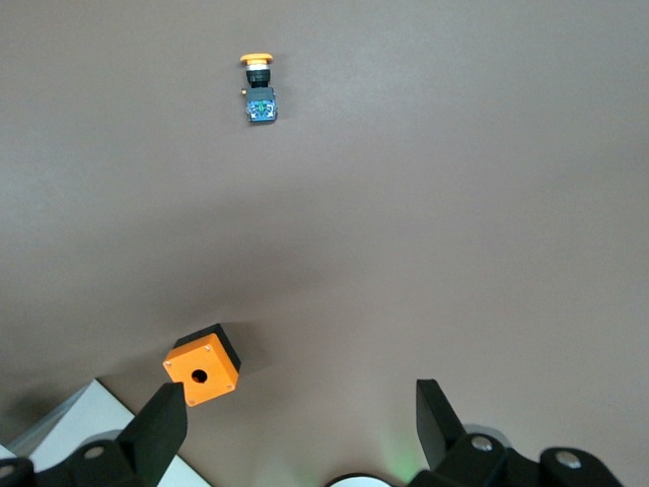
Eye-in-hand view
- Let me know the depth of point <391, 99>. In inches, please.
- 19.9 inches
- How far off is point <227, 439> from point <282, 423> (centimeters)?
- 9.5 centimeters
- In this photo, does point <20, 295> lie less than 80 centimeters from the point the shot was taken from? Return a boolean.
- true
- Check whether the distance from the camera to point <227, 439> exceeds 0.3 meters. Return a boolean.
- true
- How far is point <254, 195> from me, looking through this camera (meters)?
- 0.531 meters
